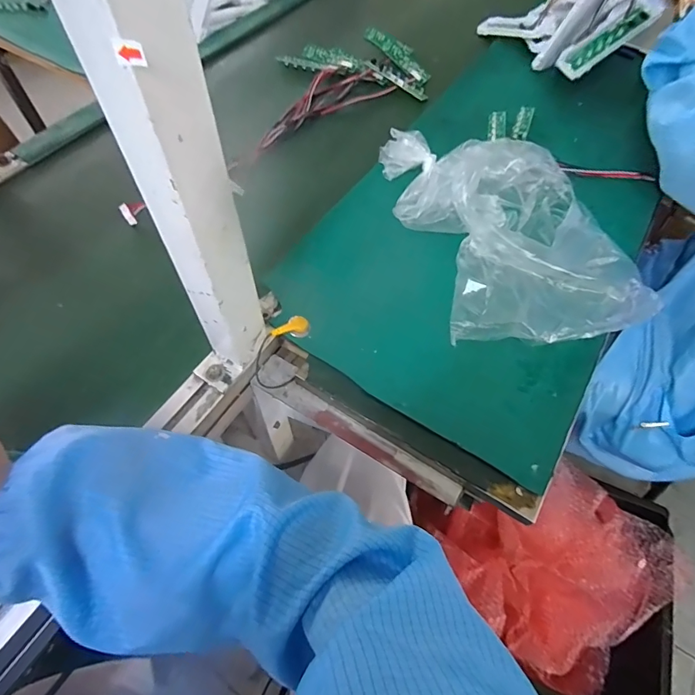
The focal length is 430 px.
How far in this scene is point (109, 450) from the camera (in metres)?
0.30

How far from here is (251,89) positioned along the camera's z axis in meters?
0.70

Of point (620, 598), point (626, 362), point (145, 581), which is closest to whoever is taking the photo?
point (145, 581)

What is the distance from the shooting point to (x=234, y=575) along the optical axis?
0.30m

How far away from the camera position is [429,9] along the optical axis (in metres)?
0.84

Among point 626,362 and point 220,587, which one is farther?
point 626,362

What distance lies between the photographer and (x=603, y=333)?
456 mm

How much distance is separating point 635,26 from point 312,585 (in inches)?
31.00

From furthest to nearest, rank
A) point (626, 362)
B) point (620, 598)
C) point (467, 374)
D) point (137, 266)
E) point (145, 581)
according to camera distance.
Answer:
point (620, 598) → point (626, 362) → point (137, 266) → point (467, 374) → point (145, 581)

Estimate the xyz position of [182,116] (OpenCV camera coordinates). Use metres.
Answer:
(-0.087, -0.122, 0.227)

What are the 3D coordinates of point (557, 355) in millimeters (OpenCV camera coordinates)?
(221, 8, 452)

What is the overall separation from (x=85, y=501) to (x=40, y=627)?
0.510 feet

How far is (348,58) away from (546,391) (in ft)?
2.01

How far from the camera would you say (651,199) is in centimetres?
58.3

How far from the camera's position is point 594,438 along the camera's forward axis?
2.369 feet

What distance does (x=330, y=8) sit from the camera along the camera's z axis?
2.707 feet

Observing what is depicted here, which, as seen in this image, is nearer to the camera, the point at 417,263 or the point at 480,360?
the point at 480,360

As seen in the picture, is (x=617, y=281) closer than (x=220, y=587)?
No

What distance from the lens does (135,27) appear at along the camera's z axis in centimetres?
18.3

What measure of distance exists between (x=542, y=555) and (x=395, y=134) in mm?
839

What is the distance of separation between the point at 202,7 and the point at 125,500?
87.0 centimetres

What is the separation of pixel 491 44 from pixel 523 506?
2.528 feet

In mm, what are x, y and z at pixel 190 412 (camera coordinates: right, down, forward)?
(-149, 62, 408)
